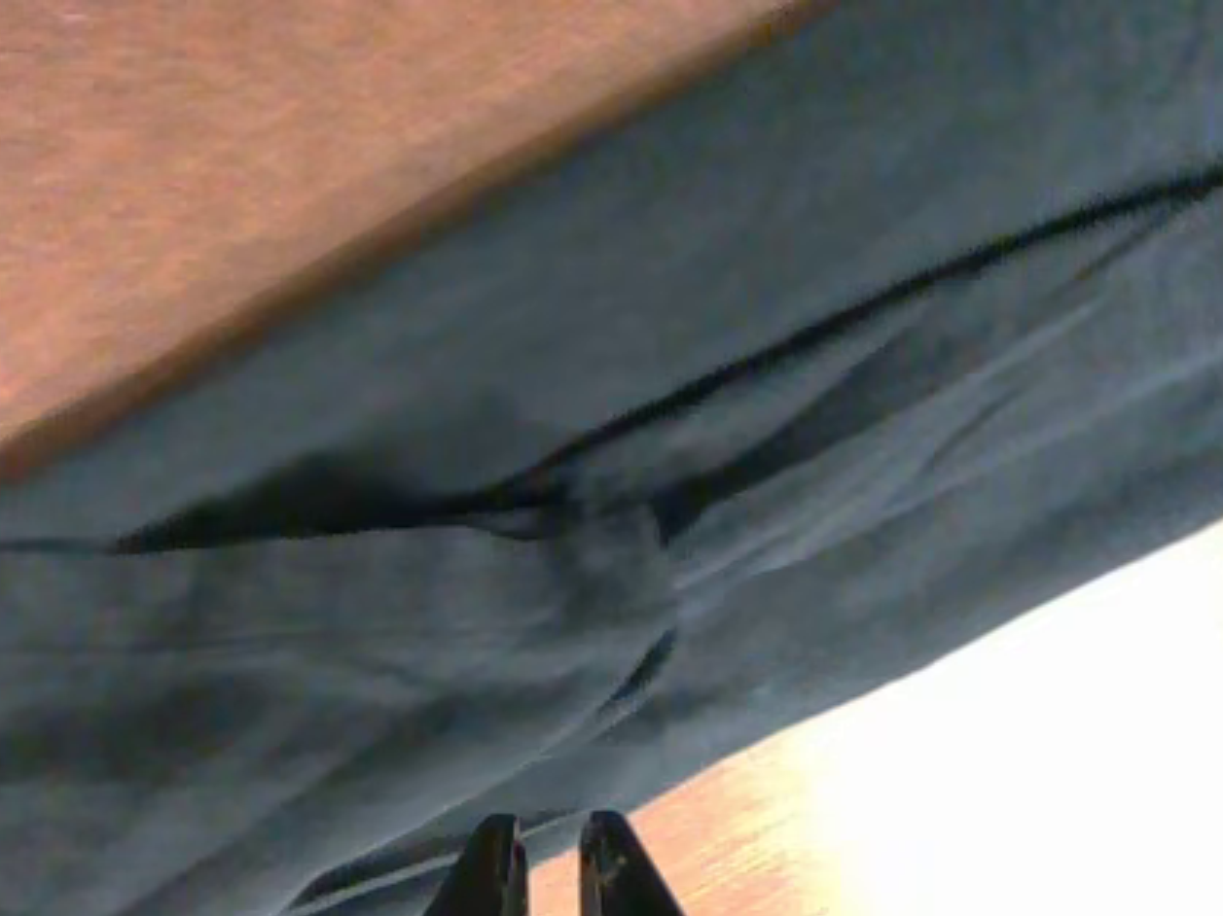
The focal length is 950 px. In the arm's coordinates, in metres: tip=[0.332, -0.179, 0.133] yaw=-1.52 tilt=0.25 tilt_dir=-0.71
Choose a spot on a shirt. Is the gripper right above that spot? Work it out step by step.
Shirt: at (357, 584)
Going straight down, the gripper lands at: (457, 510)
Error right in the image ≈ -0.024 m
Error up in the image ≈ -0.015 m
Image right, in the arm's axes = (cos(yaw), sin(yaw)) = (cos(-1.52), sin(-1.52)) = (0.051, -0.999)
Image up, in the arm's axes = (-sin(yaw), cos(yaw)) = (0.999, 0.051)
Move = error right × image right + error up × image up = -0.024 × (0.051, -0.999) + (-0.015) × (0.999, 0.051) = (-0.016, 0.023) m
Target = tip + move = (0.332, -0.179) + (-0.016, 0.023) = (0.316, -0.156) m
Distance to move = √((-0.016)² + 0.023²) = 0.028 m
Lined up (within 0.02 m)? 0.028 ≥ 0.02, so no
